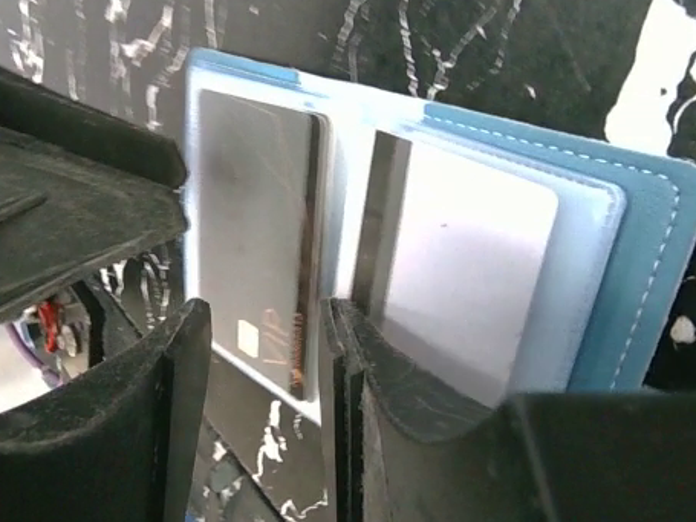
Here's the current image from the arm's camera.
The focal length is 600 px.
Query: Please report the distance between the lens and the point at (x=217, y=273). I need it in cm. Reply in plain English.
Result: About 19.6 centimeters from the camera.
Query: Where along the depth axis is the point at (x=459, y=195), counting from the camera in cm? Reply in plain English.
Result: Estimated at 12.5 centimeters.
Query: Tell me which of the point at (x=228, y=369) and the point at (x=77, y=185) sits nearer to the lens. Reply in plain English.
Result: Should be the point at (x=77, y=185).
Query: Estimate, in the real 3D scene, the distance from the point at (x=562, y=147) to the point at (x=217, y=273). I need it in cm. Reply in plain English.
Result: They're about 11.9 centimeters apart.
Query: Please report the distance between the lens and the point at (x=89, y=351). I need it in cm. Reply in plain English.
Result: Around 33.2 centimeters.
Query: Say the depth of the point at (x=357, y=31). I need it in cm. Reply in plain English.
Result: Looks like 14.6 centimeters.
